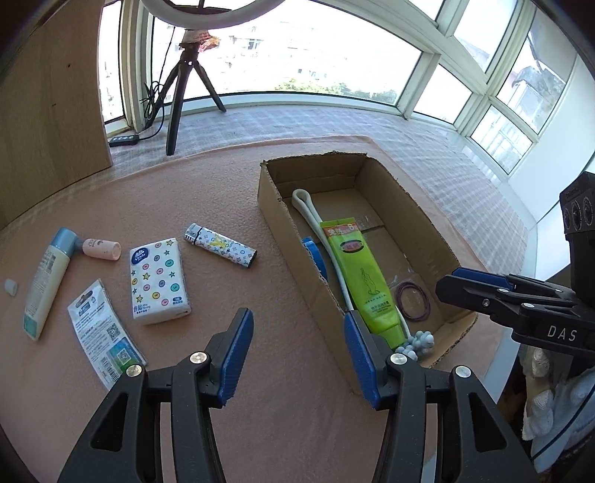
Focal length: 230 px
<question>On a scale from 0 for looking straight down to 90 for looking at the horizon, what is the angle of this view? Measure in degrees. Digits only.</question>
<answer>38</answer>
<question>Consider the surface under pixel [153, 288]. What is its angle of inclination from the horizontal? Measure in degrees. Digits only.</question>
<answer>2</answer>
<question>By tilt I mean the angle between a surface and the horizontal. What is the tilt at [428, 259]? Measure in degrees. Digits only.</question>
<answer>81</answer>
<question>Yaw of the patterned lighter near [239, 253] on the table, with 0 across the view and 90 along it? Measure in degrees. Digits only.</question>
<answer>19</answer>
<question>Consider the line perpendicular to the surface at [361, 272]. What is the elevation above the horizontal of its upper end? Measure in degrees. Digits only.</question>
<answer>79</answer>
